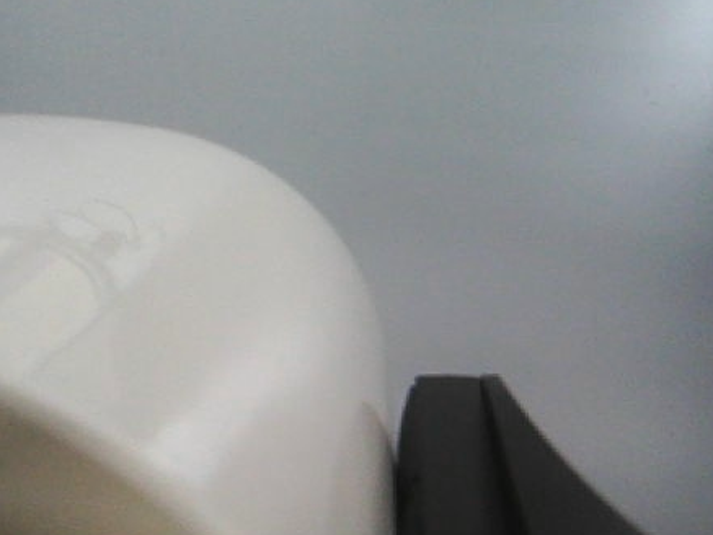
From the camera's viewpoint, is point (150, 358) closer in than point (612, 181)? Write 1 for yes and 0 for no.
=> 1
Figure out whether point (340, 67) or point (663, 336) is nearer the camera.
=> point (663, 336)
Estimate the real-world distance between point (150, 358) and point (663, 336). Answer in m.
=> 1.16
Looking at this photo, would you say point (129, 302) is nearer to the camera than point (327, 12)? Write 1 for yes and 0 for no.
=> 1
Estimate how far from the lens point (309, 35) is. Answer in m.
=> 1.57
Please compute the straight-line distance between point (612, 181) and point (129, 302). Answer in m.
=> 1.30
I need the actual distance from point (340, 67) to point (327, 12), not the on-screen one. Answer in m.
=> 0.16
